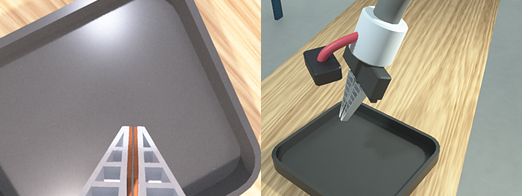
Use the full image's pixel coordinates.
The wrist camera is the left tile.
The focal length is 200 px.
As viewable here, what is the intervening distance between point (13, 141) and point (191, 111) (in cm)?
18.0

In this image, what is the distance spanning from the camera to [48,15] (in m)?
0.165

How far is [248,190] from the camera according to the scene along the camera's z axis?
0.223 metres

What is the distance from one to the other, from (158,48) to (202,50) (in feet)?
0.140

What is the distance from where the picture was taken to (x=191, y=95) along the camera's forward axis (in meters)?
0.205

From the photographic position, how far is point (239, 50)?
0.210 metres

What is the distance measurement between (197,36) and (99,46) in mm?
94

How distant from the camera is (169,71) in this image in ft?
0.660

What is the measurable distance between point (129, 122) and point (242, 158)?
5.01 inches

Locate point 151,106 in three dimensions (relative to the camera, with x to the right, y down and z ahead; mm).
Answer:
(22, 8, 202)

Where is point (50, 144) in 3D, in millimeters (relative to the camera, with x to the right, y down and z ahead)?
(-79, 46, 195)

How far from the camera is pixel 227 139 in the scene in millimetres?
213

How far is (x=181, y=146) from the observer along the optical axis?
0.208 metres

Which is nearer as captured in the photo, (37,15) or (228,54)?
(37,15)

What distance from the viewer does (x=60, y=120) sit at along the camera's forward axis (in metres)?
0.195

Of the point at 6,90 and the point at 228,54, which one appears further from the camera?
the point at 228,54
